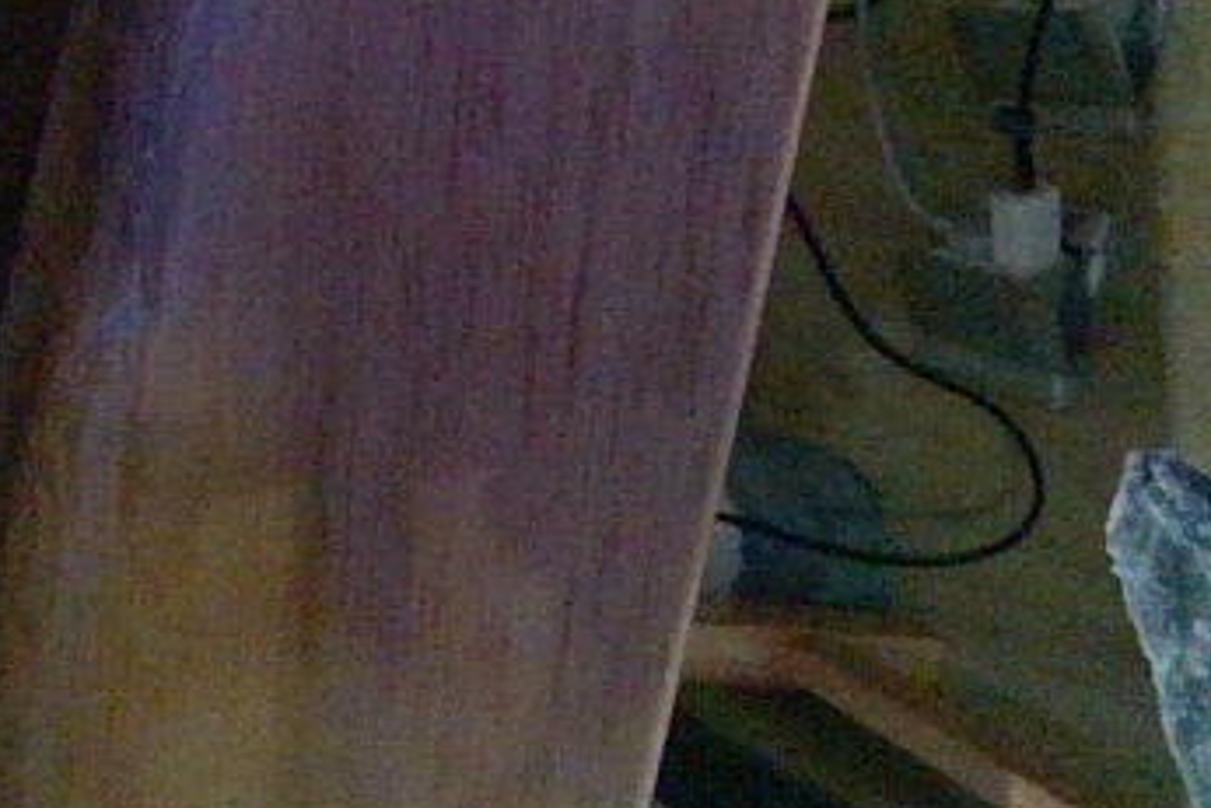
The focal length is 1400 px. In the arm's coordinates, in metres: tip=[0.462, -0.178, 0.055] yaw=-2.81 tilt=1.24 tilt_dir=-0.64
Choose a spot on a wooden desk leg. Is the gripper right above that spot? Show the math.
Wooden desk leg: at (400, 187)
Going straight down, the gripper lands: right of the picture
Offset right in the picture ~ 0.023 m (as if seen from straight overhead; perspective puts the point's pixel left of the landing spot)
Offset up in the picture ~ 0.010 m
Picture right, in the arm's axes = (cos(yaw), sin(yaw)) = (cos(-2.81), sin(-2.81)) = (-0.946, -0.326)
Picture up, in the arm's axes = (-sin(yaw), cos(yaw)) = (0.326, -0.946)
Move = offset right * picture right + offset up * picture up = 0.023 * (-0.946, -0.326) + 0.010 * (0.326, -0.946) = (-0.018, -0.017) m
New position = tip + move = (0.462, -0.178) + (-0.018, -0.017) = (0.444, -0.195) m
Length of the move = sqrt((-0.018)**2 + (-0.017)**2) = 0.025 m
Lined up (within 0.02 m)? 0.025 >= 0.02, so no
